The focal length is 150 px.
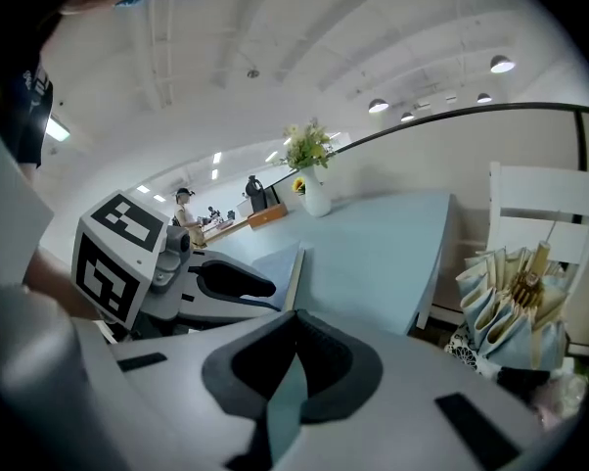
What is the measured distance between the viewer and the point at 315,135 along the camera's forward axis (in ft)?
1.411

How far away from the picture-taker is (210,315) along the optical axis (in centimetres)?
10.3

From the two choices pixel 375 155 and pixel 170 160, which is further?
pixel 170 160

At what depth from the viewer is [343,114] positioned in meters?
3.833

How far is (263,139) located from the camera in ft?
9.545

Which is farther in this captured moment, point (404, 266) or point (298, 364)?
point (404, 266)

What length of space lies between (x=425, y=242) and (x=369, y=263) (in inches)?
4.38

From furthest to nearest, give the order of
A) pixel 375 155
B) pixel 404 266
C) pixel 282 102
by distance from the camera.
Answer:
pixel 282 102, pixel 375 155, pixel 404 266

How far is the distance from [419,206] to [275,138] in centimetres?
356.9

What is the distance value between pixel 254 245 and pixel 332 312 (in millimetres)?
453

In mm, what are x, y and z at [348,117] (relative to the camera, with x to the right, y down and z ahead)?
(1760, -3875, 3944)

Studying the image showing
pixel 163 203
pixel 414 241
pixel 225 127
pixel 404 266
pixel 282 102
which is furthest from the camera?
pixel 163 203

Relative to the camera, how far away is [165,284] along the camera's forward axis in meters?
0.091

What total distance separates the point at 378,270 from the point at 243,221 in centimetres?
181.7

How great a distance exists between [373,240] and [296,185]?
1.754ft

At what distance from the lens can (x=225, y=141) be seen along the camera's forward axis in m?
2.481

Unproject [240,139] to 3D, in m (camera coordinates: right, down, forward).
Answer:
(-1.117, -1.966, 2.633)

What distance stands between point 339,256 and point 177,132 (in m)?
3.331

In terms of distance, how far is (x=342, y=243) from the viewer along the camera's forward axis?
1.054 ft

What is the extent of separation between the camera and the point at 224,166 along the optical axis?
177.04 inches

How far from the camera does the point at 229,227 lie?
1810mm

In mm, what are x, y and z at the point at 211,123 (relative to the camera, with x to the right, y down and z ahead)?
(-1597, -2150, 2245)

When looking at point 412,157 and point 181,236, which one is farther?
point 412,157
